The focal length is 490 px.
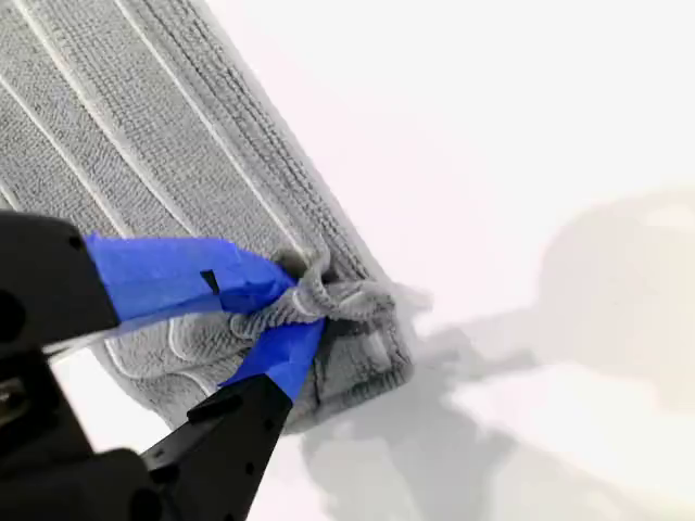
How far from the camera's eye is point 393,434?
0.610 feet

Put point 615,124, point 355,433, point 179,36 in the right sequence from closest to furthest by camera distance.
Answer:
point 615,124 → point 179,36 → point 355,433

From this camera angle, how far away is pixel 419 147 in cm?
15.2

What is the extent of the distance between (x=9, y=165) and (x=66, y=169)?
0.073 feet

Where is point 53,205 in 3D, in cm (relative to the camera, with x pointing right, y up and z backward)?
(-10.3, 1.9, -17.1)

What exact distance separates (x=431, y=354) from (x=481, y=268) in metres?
0.04

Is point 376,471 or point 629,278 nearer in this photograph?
point 629,278

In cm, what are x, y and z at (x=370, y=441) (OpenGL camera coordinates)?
(0.7, -7.0, -19.0)

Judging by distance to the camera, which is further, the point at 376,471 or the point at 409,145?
the point at 376,471

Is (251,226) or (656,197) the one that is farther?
(251,226)

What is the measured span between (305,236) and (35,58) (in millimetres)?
109

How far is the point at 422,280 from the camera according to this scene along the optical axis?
165 mm

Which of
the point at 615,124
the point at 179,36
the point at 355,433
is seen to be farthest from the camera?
the point at 355,433

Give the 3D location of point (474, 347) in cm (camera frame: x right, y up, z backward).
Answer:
(4.2, -3.0, -16.8)

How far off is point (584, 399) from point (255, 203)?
125 mm

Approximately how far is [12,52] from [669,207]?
0.21 meters

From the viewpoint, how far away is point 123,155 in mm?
165

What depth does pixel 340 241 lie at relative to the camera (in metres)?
0.16

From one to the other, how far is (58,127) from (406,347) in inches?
5.56

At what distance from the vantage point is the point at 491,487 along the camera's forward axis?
18.2 cm

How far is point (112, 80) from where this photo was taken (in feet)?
0.53

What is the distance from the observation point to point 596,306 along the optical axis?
0.15 meters

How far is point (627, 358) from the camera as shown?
150 millimetres
